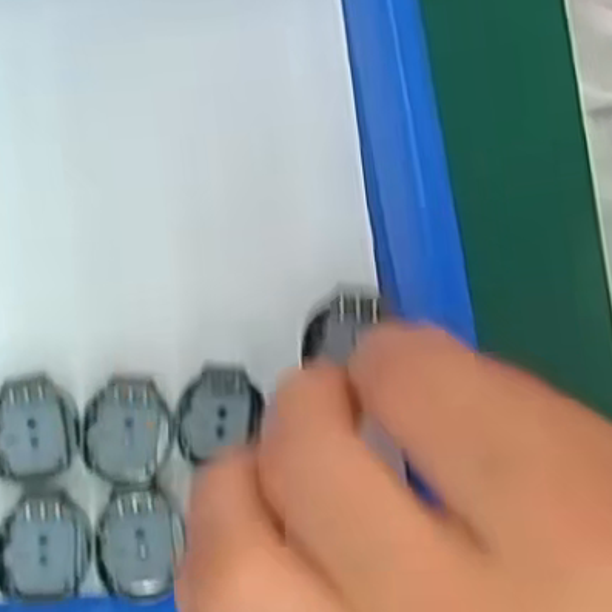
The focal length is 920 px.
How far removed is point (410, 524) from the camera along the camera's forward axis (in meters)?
0.17

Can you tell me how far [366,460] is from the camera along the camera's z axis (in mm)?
179

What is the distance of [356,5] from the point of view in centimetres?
27.7

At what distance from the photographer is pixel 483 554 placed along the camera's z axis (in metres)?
0.17

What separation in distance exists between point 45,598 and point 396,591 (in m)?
0.12

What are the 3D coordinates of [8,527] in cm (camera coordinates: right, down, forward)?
(-8.0, 5.9, 24.7)

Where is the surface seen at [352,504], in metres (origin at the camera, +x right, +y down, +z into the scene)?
(0.008, 0.035, 0.174)

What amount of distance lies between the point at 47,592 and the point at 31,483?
2.9 centimetres

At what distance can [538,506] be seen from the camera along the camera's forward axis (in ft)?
0.53

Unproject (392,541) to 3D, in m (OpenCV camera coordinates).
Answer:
(0.014, 0.041, 0.170)

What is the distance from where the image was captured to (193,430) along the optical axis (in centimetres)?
25.7

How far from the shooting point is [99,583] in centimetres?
25.1

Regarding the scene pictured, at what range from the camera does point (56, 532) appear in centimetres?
24.9

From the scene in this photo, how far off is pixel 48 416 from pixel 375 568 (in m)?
0.12

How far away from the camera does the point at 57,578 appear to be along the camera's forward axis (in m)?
0.25
